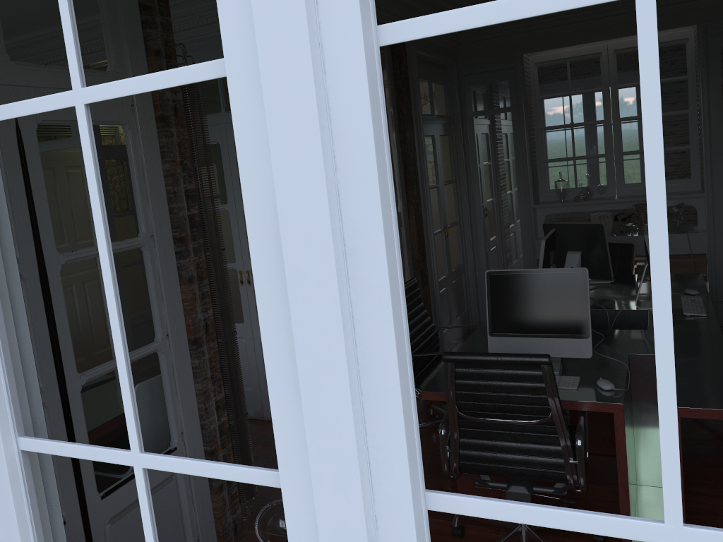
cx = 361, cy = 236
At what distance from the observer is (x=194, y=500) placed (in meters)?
2.67

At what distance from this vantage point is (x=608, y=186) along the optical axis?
6.14 m

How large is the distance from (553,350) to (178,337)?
171 cm

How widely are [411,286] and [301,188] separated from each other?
3.32 meters

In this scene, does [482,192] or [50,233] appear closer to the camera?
[50,233]

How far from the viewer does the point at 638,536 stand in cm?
65

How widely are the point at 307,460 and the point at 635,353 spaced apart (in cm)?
270

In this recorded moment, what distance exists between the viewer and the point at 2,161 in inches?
77.7

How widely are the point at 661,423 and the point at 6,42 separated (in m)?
5.26

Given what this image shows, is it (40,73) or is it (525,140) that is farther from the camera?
(525,140)

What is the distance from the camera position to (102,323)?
90.7 inches

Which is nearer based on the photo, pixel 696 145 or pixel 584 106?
pixel 696 145

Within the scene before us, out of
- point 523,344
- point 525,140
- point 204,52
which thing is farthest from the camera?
point 525,140

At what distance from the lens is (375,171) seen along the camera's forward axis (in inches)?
27.1

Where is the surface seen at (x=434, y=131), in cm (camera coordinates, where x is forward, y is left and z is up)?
(565, -66, 94)

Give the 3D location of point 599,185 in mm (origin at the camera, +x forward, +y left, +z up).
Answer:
(6075, -2316, 487)

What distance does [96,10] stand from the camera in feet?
13.6

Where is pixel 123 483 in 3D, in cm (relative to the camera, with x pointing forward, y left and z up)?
(235, 89, -93)

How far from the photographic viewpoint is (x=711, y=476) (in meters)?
3.26

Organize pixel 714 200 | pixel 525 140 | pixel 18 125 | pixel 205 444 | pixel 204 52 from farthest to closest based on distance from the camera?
pixel 525 140
pixel 714 200
pixel 204 52
pixel 205 444
pixel 18 125

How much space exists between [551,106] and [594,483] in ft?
13.2

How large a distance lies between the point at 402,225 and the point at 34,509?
391cm

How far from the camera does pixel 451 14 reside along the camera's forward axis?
25.7 inches
